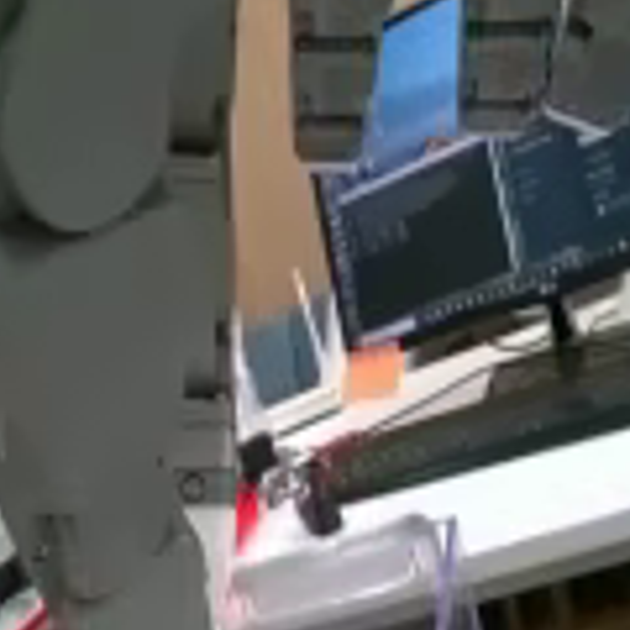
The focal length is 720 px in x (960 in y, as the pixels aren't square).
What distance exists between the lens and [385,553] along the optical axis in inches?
9.71

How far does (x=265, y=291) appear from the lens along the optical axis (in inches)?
109.44

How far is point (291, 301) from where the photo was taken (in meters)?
2.759

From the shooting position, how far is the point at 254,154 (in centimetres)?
276.1

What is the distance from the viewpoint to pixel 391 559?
0.808 feet

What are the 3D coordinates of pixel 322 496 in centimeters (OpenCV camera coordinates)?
(0.8, 13.8, 71.7)

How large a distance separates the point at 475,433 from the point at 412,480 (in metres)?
0.080

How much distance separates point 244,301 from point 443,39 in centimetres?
193.3

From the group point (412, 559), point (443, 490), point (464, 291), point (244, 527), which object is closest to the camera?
point (412, 559)

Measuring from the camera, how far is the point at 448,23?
0.932 m

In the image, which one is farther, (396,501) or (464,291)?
(464,291)

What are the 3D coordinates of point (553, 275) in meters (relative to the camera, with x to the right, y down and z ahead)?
(0.288, -0.035, 0.877)

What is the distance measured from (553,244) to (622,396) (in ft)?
0.725

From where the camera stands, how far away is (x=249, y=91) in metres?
2.753

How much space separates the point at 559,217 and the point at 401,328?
21.9cm

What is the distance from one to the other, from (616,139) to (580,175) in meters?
0.050

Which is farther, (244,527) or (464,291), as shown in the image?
(464,291)

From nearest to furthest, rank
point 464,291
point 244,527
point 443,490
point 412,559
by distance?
point 412,559 → point 443,490 → point 244,527 → point 464,291

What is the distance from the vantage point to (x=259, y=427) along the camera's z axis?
1203 mm

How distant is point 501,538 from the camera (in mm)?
557

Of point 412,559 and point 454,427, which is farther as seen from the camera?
point 454,427

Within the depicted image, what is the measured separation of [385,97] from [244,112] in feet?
6.138

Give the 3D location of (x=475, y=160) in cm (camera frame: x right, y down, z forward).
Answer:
(20.0, -14.5, 91.6)
